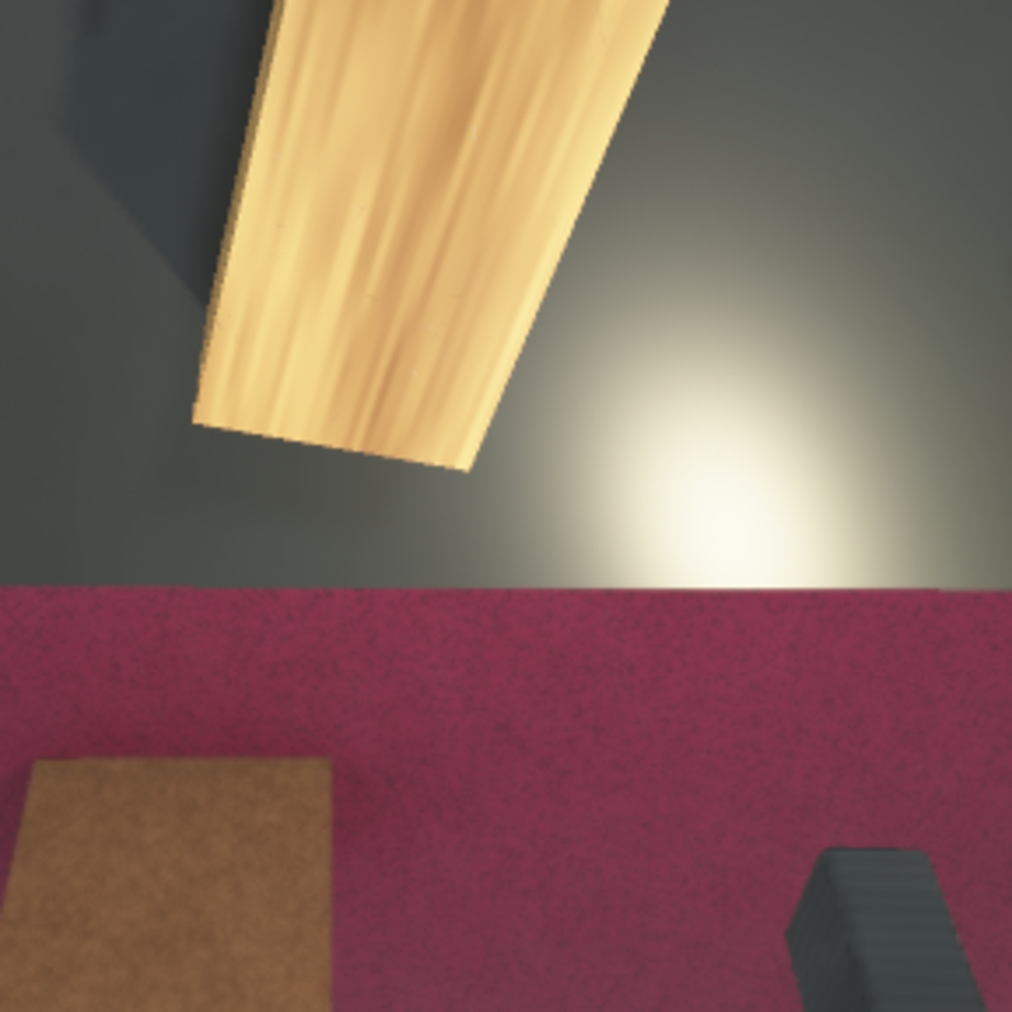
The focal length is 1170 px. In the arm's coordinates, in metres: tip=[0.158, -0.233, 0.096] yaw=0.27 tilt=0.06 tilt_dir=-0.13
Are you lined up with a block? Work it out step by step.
Block: pixel (435, 85)
Spot straight below the gripper: (295, 329)
Offset right in the picture: about 0.018 m
Offset up in the picture: about 0.055 m
Picture right, in the arm's axes = (cos(yaw), sin(yaw)) = (cos(0.27), sin(0.27)) = (0.964, 0.267)
Picture up, in the arm's axes = (-sin(yaw), cos(yaw)) = (-0.267, 0.964)
Move = offset right * picture right + offset up * picture up = 0.018 * (0.964, 0.267) + 0.055 * (-0.267, 0.964) = (0.003, 0.058) m
Goal = tip + move = (0.158, -0.233) + (0.003, 0.058) = (0.161, -0.175) m
Distance to move = sqrt(0.003^2 + 0.058^2) = 0.058 m
Lined up (within 0.02 m)? 0.058 >= 0.02, so no
